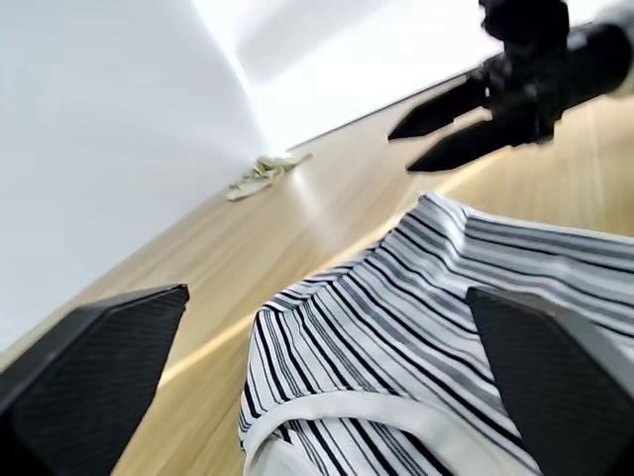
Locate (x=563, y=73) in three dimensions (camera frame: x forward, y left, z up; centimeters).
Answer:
(18.7, -15.1, 11.7)

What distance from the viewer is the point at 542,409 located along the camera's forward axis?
0.064 metres

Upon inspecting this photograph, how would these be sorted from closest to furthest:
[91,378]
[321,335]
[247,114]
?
[91,378], [321,335], [247,114]

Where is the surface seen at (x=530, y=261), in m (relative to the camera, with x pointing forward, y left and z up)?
(0.199, -0.137, -0.002)

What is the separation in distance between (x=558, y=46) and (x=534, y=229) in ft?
0.384

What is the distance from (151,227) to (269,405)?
70.4cm

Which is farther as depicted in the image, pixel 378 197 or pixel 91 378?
pixel 378 197

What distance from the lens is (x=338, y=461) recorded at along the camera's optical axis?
157 millimetres

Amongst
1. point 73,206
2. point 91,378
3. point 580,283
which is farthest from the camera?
point 73,206

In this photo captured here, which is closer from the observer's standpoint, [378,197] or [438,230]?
[438,230]

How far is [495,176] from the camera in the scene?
32.1 centimetres

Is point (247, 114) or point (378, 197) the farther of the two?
point (247, 114)

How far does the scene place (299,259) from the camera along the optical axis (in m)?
0.366

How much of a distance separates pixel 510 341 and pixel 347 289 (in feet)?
0.610

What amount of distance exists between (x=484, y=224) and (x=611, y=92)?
11.2 cm

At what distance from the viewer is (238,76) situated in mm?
939

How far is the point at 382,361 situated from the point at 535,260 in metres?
0.120

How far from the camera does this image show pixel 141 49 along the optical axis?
73.8cm

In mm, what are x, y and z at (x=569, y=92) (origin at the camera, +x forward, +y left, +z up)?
(190, -157, 106)

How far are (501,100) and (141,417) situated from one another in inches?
10.30

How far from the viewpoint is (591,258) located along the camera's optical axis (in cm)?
17.9

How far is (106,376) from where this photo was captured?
0.201ft

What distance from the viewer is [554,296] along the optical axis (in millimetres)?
174
